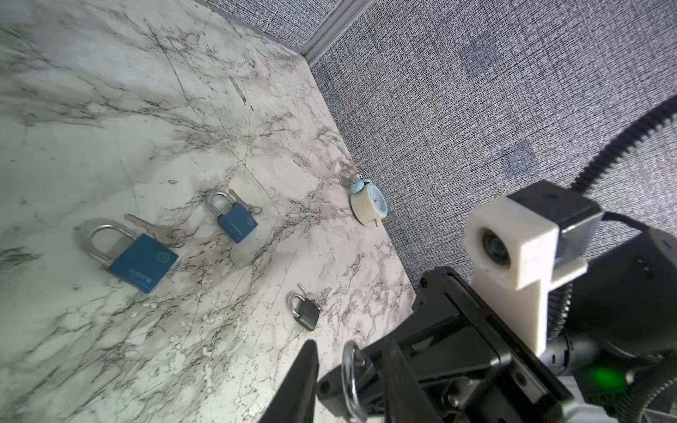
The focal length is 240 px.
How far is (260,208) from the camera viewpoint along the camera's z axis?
12.89 inches

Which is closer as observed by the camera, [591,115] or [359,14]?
[591,115]

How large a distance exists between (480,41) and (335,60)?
35.7 centimetres

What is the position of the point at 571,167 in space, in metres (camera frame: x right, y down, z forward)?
(0.473, -0.098, 0.503)

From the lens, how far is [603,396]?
180mm

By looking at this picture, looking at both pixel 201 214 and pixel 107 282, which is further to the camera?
pixel 201 214

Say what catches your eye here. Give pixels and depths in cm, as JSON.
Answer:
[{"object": "key", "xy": [157, 228], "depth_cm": 22.8}, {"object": "large blue padlock", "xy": [141, 261], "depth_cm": 20.0}]

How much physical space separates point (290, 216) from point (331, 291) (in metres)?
0.13

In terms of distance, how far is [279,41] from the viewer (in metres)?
0.56

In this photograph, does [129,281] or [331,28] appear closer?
[129,281]

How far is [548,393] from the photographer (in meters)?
0.12

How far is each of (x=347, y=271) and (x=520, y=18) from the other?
0.59 metres

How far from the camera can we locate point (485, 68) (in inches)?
20.69

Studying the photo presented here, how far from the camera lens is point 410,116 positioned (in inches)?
24.24

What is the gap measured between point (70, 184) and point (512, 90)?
0.70 metres

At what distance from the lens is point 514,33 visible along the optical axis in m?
0.49

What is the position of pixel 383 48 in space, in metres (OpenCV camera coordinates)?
(0.088, -0.402, 0.605)

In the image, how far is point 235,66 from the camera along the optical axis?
0.40 metres
